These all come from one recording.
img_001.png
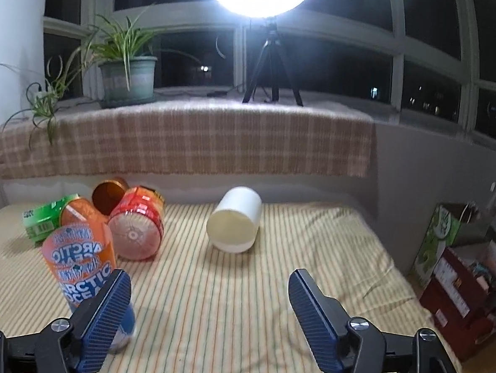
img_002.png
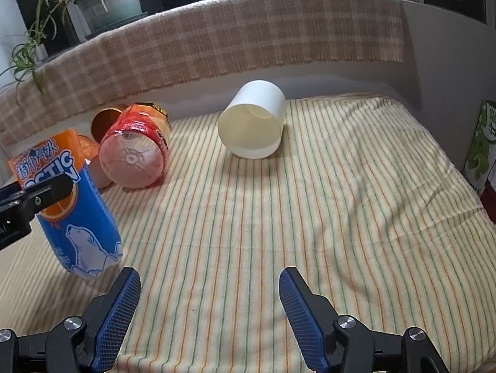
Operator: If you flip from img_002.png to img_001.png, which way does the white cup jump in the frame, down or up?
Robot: down
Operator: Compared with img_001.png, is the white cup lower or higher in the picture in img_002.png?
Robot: higher
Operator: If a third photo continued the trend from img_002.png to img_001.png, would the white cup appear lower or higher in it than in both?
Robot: lower
